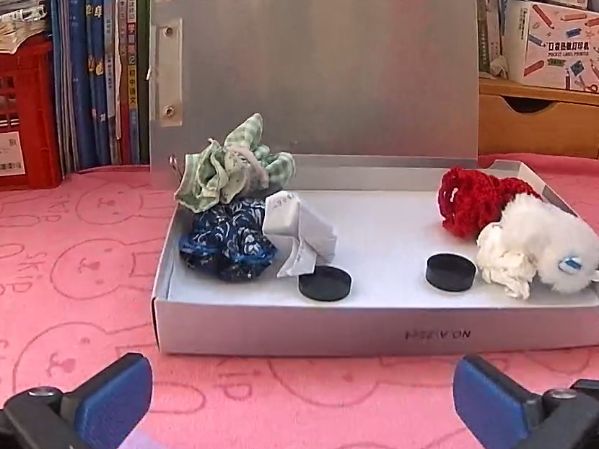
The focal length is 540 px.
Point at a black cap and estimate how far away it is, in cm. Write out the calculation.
Pixel: (325, 282)
Endpoints: (298, 284), (351, 284)
Span in the image = 351 - 298 = 53 px
Actual span ≈ 3.2 cm
Depth = focal length * actual span / span in the image = 540 * 3.2 / 53 = 32.6 cm
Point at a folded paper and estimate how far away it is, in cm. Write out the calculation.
Pixel: (300, 234)
Endpoints: (286, 191), (312, 272)
Span in the image = sqrt((312 - 286)^2 + (272 - 191)^2) = 85 px
Actual span ≈ 5.3 cm
Depth = focal length * actual span / span in the image = 540 * 5.3 / 85 = 33.7 cm
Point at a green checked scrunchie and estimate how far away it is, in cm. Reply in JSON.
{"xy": [232, 162], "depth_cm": 34.3}
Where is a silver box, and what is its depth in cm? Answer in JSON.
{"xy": [377, 338], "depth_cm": 27.2}
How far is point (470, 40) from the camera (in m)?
0.483
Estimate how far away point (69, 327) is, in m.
0.288
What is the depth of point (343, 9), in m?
0.469
